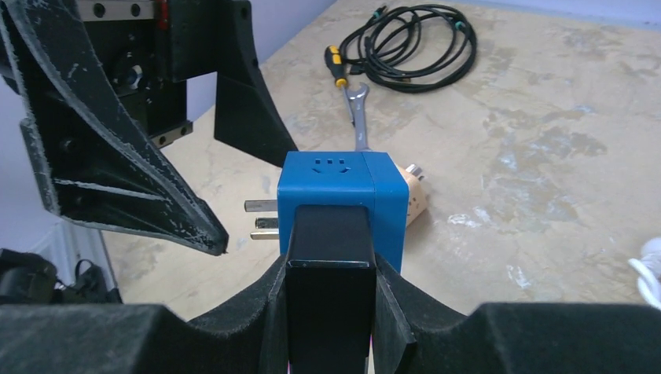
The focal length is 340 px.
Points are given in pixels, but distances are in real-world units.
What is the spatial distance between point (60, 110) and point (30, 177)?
0.613 metres

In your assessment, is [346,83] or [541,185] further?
[346,83]

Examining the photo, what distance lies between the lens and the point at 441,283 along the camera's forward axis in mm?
325

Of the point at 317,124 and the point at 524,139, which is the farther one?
the point at 317,124

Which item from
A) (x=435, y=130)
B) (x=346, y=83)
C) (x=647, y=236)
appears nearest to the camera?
(x=647, y=236)

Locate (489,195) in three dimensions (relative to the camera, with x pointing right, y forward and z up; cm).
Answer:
(16.8, 35.6, -0.9)

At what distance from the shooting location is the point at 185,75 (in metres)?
0.210

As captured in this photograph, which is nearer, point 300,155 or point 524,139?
point 300,155

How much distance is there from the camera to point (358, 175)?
159 millimetres

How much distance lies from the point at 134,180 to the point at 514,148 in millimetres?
368

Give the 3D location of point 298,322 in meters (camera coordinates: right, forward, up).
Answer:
(-0.011, 0.114, -0.045)

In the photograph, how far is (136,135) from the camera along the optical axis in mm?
149

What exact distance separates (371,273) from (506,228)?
0.903 feet

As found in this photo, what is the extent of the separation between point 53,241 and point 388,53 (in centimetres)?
68.5

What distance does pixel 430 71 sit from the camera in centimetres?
48.1

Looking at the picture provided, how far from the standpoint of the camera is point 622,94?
1.186 feet

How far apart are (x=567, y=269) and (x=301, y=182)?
0.882 feet

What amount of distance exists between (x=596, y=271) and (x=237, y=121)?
316 millimetres

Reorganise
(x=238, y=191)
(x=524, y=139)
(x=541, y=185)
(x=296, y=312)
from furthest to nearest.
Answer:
(x=238, y=191), (x=524, y=139), (x=541, y=185), (x=296, y=312)

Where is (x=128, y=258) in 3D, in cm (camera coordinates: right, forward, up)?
(-31.2, 52.7, -11.0)

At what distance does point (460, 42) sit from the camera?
51.1 cm

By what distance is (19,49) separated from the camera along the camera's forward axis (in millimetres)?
124

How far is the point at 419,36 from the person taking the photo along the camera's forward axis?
1.748 ft
